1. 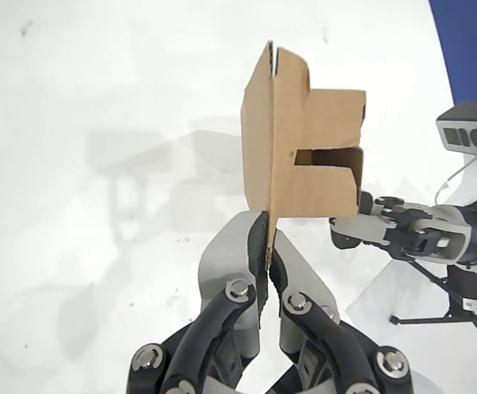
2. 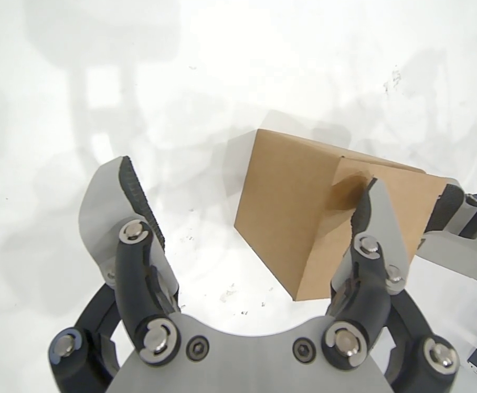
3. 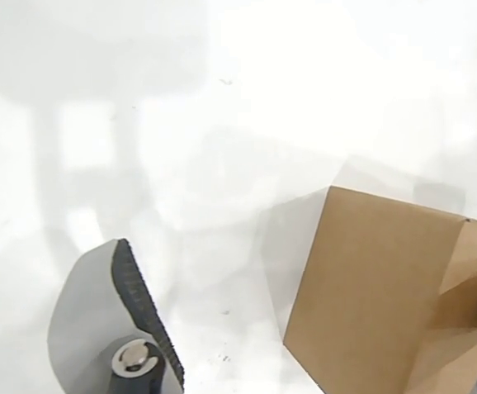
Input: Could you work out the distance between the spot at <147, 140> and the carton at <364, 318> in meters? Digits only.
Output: 0.101
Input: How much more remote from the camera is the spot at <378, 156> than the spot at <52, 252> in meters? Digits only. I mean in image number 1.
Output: 0.172
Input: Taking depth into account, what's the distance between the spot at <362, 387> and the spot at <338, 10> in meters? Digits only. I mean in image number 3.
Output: 0.147
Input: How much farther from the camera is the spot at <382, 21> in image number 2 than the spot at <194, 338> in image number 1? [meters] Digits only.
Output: 0.114
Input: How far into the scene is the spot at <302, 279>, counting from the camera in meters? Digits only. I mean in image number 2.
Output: 0.132
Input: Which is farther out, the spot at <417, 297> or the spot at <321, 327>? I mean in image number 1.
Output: spot at <417, 297>
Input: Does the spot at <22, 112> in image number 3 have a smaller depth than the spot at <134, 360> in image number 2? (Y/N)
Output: N
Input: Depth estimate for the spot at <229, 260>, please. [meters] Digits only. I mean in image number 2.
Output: 0.215
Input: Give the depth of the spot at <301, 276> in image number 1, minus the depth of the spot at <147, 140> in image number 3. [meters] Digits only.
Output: -0.058
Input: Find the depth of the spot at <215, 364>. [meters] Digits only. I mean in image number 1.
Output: 0.069
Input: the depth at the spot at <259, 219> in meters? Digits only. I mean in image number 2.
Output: 0.169
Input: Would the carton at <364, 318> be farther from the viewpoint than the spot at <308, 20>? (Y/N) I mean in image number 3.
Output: N
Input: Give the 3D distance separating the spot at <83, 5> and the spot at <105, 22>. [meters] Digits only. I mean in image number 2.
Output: 0.011
